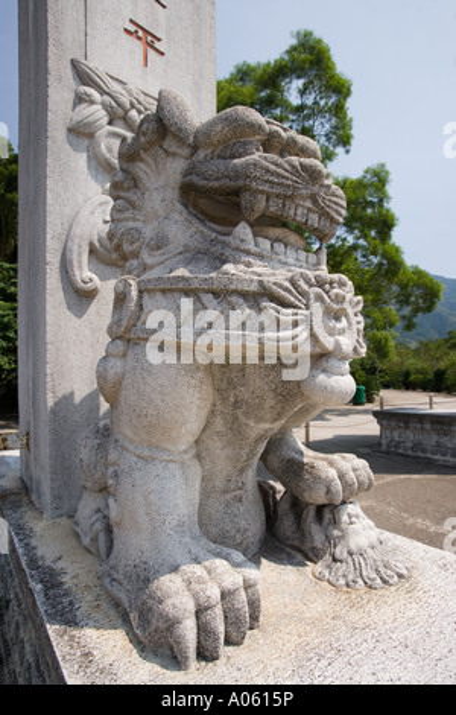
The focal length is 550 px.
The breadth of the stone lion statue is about 0.518m.
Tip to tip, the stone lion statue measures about 1.100m.
